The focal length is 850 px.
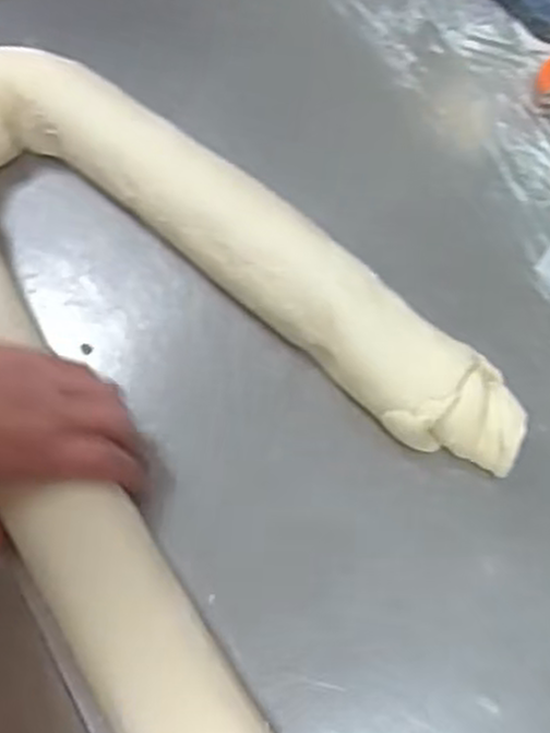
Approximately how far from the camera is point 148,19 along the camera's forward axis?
65.1 centimetres

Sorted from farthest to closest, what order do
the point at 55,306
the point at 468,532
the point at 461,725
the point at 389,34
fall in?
the point at 389,34 → the point at 55,306 → the point at 468,532 → the point at 461,725

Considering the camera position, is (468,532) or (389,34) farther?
(389,34)

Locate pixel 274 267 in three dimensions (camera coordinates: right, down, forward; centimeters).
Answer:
(0.0, -5.8, 49.8)

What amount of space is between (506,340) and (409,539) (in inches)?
5.67

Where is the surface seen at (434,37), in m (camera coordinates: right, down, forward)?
(0.122, -0.249, 0.638)

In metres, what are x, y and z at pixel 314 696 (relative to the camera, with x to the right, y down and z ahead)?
(0.022, 0.175, 0.455)

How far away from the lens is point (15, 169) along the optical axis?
22.86 inches

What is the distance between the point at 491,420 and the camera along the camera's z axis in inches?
18.88

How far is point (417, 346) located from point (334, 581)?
0.141 metres

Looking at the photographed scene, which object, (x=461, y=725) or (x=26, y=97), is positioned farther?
(x=26, y=97)

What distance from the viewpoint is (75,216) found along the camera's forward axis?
1.863 ft

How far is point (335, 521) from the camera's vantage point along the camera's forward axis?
49.9 cm

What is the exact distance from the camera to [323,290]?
0.488 meters

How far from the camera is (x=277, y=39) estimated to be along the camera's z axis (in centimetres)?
64.5

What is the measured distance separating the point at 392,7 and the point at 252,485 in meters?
0.390

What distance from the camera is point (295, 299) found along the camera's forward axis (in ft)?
1.627

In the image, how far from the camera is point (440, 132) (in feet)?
1.989

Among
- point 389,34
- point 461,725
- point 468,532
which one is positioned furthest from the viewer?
point 389,34

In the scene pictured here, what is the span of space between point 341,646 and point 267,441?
0.124 m

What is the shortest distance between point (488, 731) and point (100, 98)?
0.433m

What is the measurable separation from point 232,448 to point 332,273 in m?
0.120

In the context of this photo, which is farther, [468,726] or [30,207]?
[30,207]
